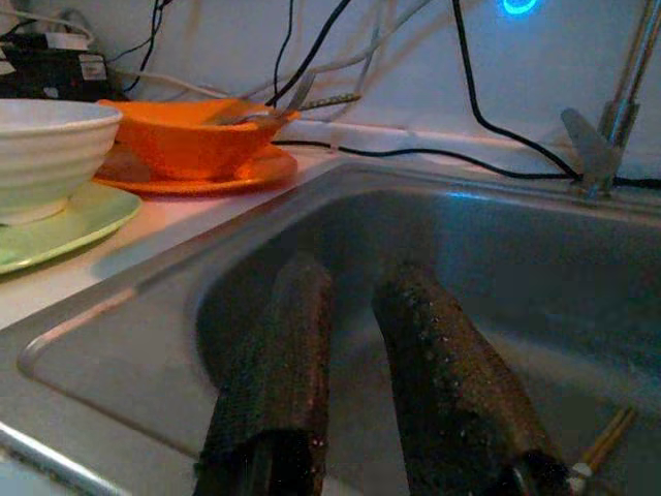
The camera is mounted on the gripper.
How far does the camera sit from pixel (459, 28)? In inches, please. 15.3 inches
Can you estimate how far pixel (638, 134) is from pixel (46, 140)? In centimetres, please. 50.5 centimetres
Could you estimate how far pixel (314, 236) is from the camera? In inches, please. 13.6 inches
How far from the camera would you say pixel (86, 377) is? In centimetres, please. 14.6 centimetres
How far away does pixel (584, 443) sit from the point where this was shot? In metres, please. 0.344 metres
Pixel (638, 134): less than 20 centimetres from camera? nope
